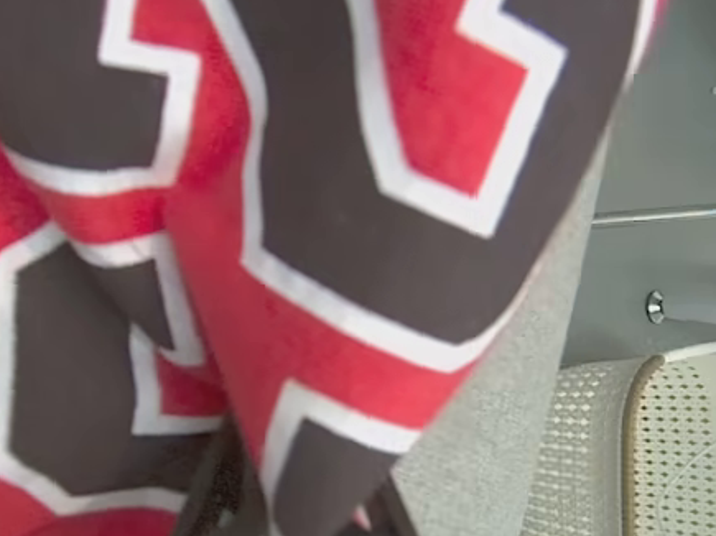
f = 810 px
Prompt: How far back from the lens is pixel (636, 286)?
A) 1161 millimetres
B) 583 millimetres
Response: A) 1161 millimetres

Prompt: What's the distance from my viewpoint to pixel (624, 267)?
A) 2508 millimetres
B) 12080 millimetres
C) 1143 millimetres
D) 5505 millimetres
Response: C) 1143 millimetres

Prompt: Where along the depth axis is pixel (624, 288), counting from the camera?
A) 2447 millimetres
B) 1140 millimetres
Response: B) 1140 millimetres

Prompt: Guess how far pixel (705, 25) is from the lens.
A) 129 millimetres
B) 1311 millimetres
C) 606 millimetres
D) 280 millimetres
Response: B) 1311 millimetres

